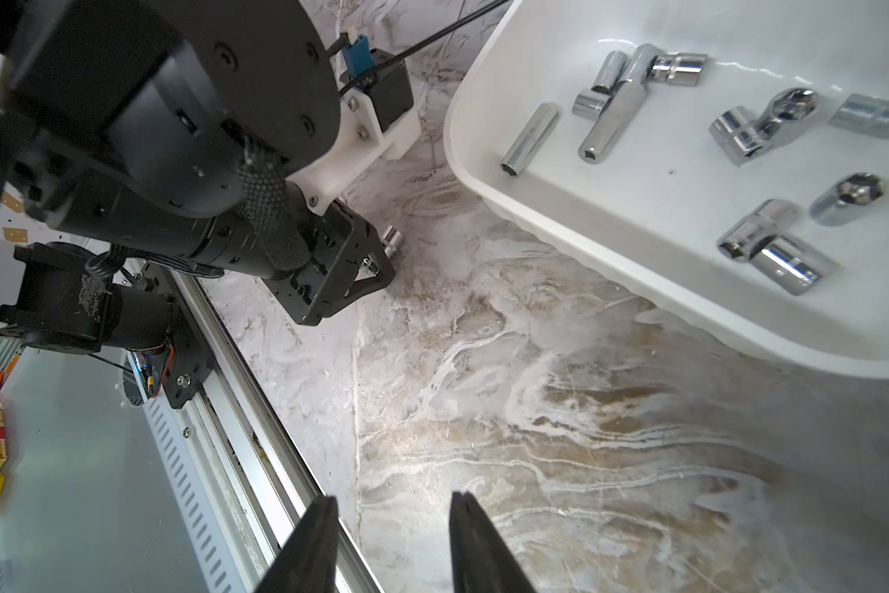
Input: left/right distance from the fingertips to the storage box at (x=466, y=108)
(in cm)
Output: Seen from the wrist camera, the storage box at (x=466, y=108) is offset from the fingertips by 4 cm to the right.
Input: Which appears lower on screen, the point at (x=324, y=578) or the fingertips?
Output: The point at (x=324, y=578) is lower in the photo.
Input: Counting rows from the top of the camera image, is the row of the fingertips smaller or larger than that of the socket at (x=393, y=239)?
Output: The row number is larger for the fingertips.
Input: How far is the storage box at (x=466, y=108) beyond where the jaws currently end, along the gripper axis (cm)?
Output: Depth-wise, along the approach, the storage box at (x=466, y=108) lies in front of the fingers by 20 cm.
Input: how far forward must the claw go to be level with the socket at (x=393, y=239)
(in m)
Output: The gripper's remaining advance to be level with the socket at (x=393, y=239) is 0.23 m.
